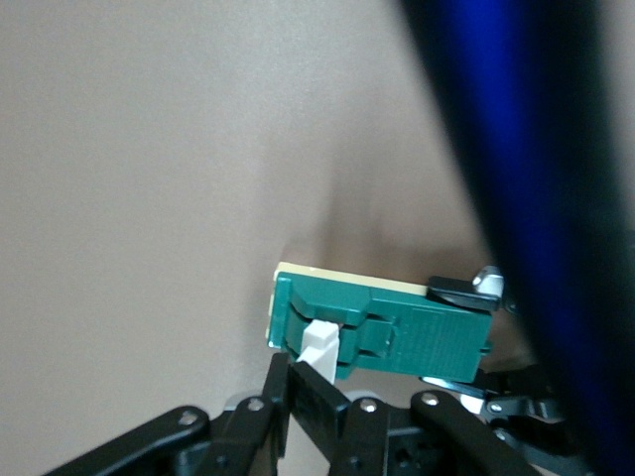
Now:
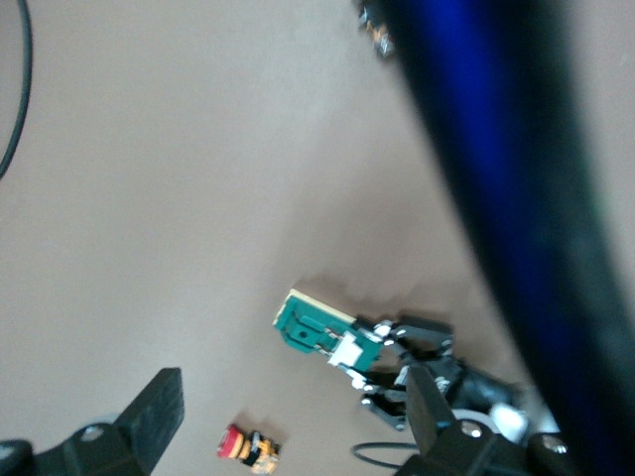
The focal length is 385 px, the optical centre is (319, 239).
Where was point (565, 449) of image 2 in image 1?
on the gripper
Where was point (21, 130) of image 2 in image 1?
out of view
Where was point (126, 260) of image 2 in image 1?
out of view
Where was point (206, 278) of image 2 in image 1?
[124, 293]
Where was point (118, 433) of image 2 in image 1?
on the gripper
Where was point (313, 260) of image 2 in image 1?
[300, 193]
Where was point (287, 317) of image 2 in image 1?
[284, 317]
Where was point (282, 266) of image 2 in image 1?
[247, 224]
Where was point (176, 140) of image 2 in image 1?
out of view
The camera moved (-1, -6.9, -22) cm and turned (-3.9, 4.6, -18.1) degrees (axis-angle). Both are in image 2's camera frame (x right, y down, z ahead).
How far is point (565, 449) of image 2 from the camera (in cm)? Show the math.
Match in image 1: it moves with the camera, so can't triangulate
Estimated depth ≈ 9.3 cm
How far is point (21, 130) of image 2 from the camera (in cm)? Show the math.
Match in image 1: out of view, so can't triangulate
Estimated depth ≈ 40.6 cm
